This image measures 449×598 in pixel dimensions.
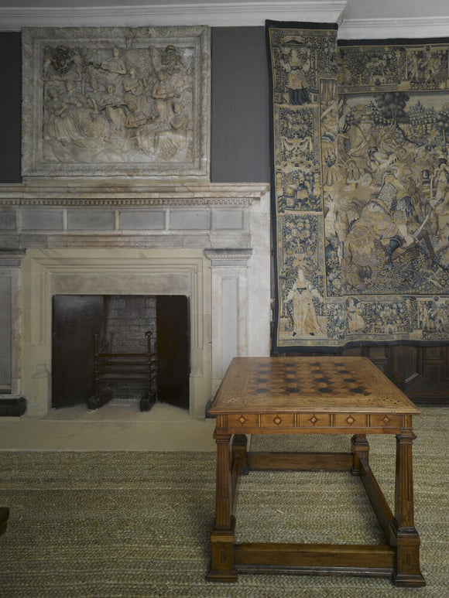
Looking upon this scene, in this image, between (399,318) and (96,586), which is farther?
(399,318)

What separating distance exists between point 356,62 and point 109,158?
2.72 metres

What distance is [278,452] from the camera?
2799 mm

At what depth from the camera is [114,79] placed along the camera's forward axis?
4.03 m

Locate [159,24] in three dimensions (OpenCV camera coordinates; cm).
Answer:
(-62, -265, 403)

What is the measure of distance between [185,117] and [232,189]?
87 centimetres

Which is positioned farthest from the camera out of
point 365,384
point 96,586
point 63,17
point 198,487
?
point 63,17

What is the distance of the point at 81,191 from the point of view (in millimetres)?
3916

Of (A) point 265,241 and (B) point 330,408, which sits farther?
(A) point 265,241

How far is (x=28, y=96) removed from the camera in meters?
3.98

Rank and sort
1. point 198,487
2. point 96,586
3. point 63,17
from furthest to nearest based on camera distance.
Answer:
point 63,17 > point 198,487 > point 96,586

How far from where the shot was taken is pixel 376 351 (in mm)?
4332

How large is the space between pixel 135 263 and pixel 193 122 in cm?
146

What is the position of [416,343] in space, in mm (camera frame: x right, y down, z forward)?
(1935, 446, 4219)

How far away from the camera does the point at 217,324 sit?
400 cm

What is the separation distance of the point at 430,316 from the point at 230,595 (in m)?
3.42

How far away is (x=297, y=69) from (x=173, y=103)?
1.24 metres

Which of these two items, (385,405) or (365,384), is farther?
(365,384)

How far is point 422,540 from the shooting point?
2.04 m

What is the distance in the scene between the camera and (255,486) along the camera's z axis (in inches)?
101

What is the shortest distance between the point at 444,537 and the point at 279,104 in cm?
365

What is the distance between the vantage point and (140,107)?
4.02m

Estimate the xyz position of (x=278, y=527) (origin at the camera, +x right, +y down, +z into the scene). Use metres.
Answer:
(0.28, 1.17, 2.14)
